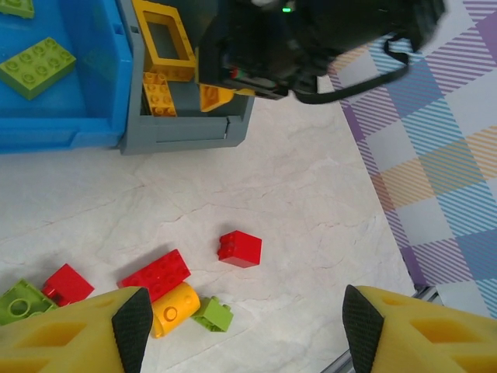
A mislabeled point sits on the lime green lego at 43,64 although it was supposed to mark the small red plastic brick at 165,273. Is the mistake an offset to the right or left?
Left.

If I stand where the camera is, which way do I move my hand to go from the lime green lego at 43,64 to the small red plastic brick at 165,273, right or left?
Right.

